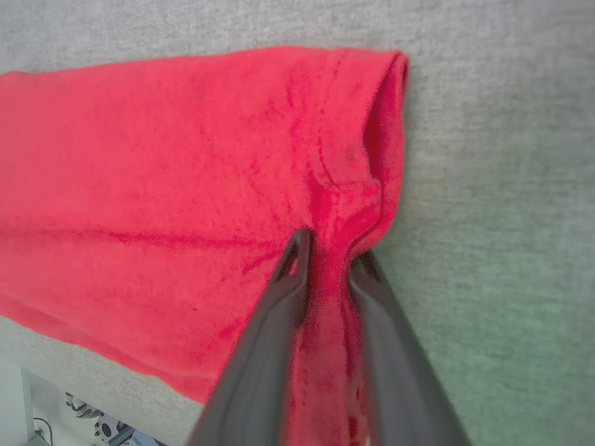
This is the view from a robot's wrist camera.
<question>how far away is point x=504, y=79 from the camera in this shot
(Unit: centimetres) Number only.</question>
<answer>7.1</answer>
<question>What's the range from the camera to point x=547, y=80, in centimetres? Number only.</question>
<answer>6.7</answer>
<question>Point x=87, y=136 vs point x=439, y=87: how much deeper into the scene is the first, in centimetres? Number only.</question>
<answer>5.2</answer>
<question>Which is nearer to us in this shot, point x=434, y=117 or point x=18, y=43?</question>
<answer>point x=434, y=117</answer>
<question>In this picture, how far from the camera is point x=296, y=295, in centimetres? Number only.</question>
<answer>7.7</answer>
